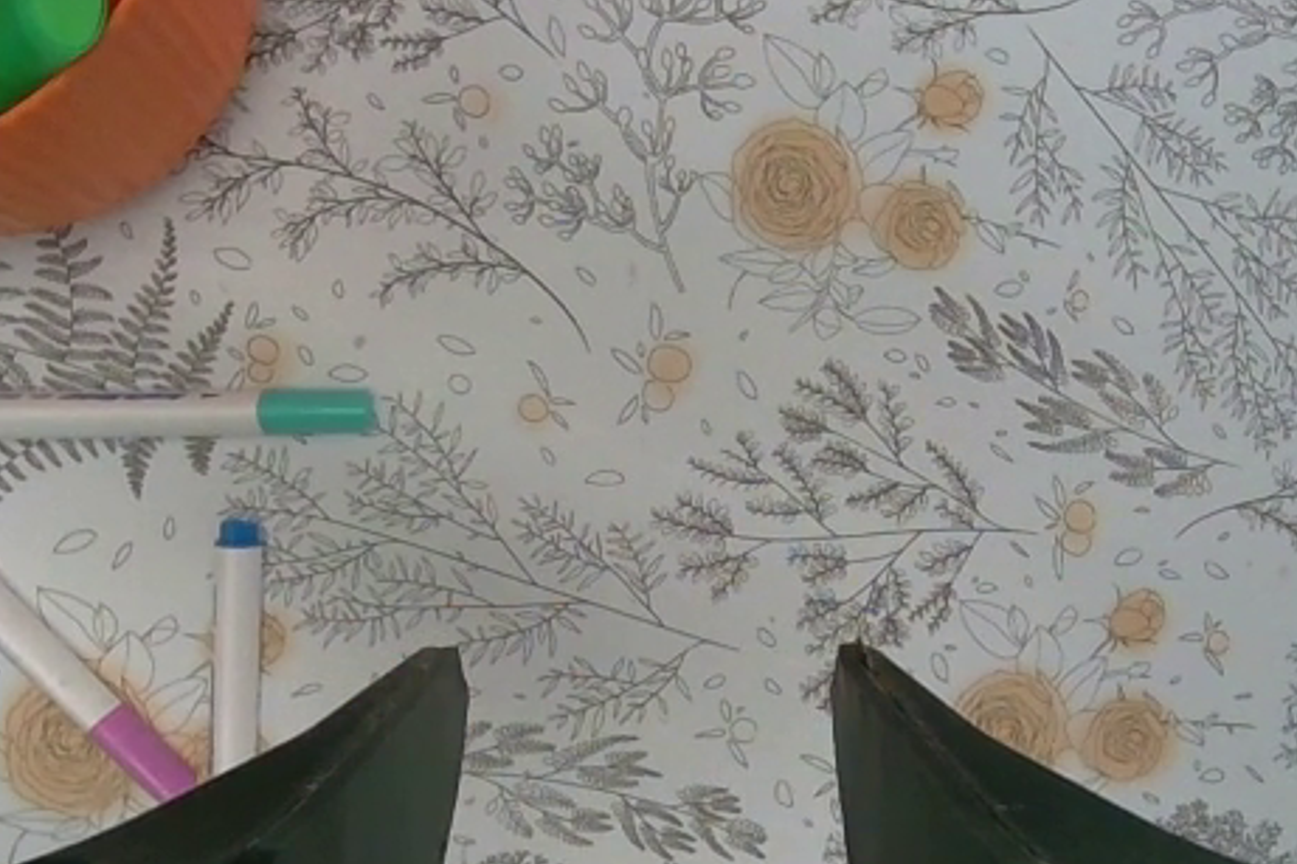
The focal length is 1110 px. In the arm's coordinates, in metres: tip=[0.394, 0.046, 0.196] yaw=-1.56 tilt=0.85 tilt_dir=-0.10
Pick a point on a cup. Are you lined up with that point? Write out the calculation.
Cup: at (94, 97)
Going straight down, the gripper lands at: (575, 579)
Offset right in the picture ≈ -0.105 m
Offset up in the picture ≈ 0.106 m
Picture right, in the arm's axes = (cos(yaw), sin(yaw)) = (cos(-1.56), sin(-1.56)) = (0.011, -1.000)
Picture up, in the arm's axes = (-sin(yaw), cos(yaw)) = (1.000, 0.011)
Move = offset right × picture right + offset up × picture up = -0.105 × (0.011, -1.000) + 0.106 × (1.000, 0.011) = (0.105, 0.106) m
Goal = tip + move = (0.394, 0.046) + (0.105, 0.106) = (0.499, 0.152) m
Length of the move = √(0.105² + 0.106²) = 0.149 m
Lined up (within 0.02 m)? 0.149 ≥ 0.02, so no
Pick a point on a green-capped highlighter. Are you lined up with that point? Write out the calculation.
Green-capped highlighter: at (21, 18)
Going straight down, the gripper lands at: (575, 579)
Offset right in the picture ≈ -0.110 m
Offset up in the picture ≈ 0.113 m
Picture right, in the arm's axes = (cos(yaw), sin(yaw)) = (cos(-1.56), sin(-1.56)) = (0.011, -1.000)
Picture up, in the arm's axes = (-sin(yaw), cos(yaw)) = (1.000, 0.011)
Move = offset right × picture right + offset up × picture up = -0.110 × (0.011, -1.000) + 0.113 × (1.000, 0.011) = (0.112, 0.111) m
Goal = tip + move = (0.394, 0.046) + (0.112, 0.111) = (0.506, 0.157) m
Length of the move = √(0.112² + 0.111²) = 0.158 m
Lined up (within 0.02 m)? 0.158 ≥ 0.02, so no
